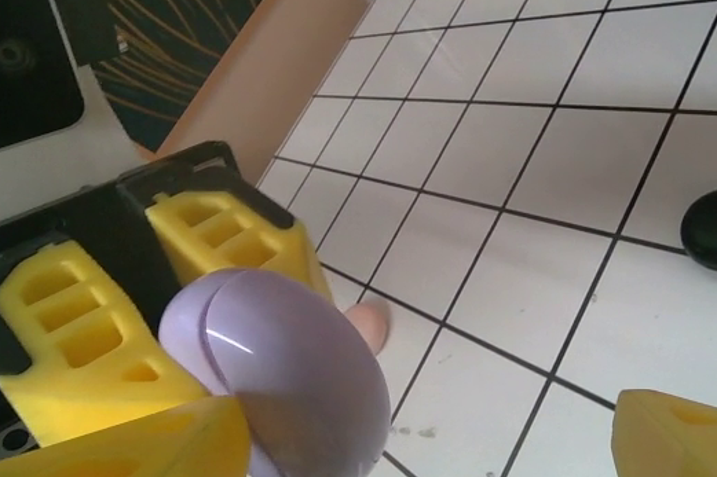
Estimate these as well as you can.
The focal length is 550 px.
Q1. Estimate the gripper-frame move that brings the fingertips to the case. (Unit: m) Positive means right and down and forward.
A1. [-0.023, -0.008, -0.001]

